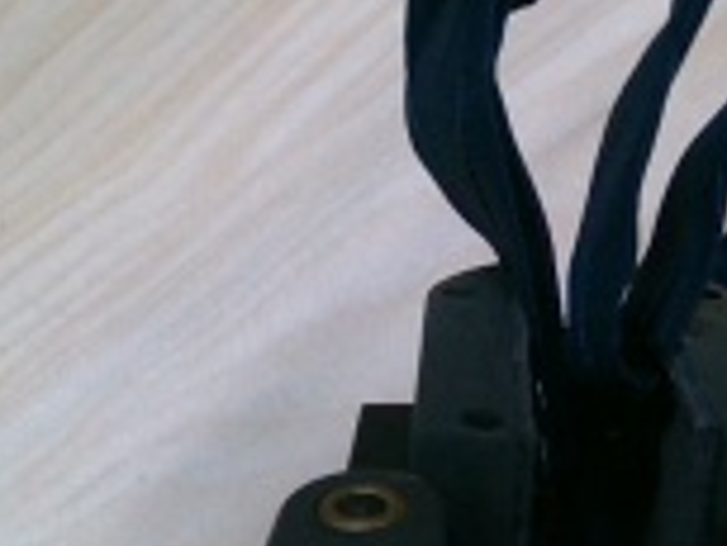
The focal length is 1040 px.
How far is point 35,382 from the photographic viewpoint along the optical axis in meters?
0.213

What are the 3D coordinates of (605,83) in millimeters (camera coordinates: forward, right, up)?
(219, 52, 40)

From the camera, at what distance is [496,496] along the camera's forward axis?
0.267 feet

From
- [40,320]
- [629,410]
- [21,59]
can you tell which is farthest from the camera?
[21,59]

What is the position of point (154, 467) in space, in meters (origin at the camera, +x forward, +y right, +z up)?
(0.202, -0.039, -0.038)

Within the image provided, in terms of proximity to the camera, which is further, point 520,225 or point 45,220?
point 45,220

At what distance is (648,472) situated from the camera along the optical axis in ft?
0.312

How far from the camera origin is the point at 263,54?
233mm

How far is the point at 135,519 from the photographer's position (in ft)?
0.653

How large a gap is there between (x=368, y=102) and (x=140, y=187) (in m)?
0.051

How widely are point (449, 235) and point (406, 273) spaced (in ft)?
0.039

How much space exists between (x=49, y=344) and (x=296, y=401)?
0.052m

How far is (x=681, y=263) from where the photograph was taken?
9.6 centimetres

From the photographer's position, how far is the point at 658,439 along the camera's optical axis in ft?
0.303

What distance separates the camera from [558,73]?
22.2cm

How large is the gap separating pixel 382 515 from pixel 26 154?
0.580 feet

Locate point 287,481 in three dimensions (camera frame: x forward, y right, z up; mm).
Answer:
(197, -14, -40)

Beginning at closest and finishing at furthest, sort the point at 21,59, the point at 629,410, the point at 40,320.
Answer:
1. the point at 629,410
2. the point at 40,320
3. the point at 21,59

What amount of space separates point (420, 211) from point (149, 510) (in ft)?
0.260

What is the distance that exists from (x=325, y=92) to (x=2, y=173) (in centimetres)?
7.0

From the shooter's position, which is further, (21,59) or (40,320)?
(21,59)

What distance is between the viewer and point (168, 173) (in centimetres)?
22.6

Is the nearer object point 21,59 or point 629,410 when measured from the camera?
point 629,410
